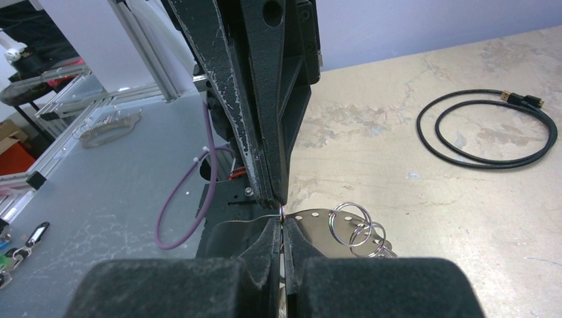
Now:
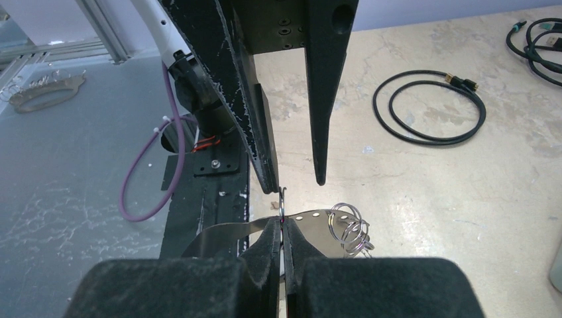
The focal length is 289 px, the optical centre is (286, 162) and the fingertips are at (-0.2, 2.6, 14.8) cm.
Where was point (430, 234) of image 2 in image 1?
[494, 274]
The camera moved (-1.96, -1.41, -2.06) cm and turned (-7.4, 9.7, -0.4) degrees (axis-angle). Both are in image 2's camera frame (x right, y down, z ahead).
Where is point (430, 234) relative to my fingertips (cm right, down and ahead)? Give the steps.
Match in image 1: (494, 274)
Lens distortion: small
Corrected for the turn = (494, 274) rotated by (7.4, -9.7, 0.4) degrees = (421, 226)
Disparity in x = 421 - 430 = -9 px, too small to triangulate
Estimated depth ≈ 34.4 cm
Right of the camera ≈ 17.3 cm
Down from the camera ≈ 8.6 cm
Offset = (right, down, depth) - fingertips = (17.3, 8.6, 34.4) - (-0.2, 2.6, 14.8) = (17.5, 6.0, 19.6) cm
Would the fingertips close on that exact spot? no
